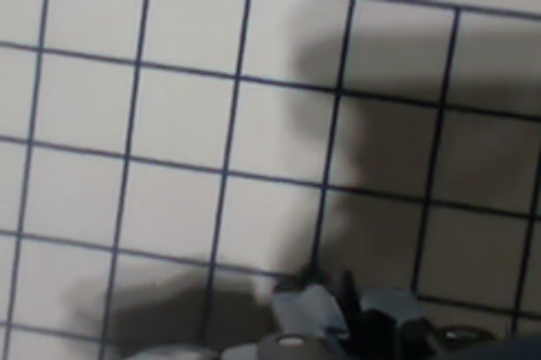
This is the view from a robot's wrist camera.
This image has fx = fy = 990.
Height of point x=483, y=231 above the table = 0.0 centimeters
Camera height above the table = 23.2 centimeters
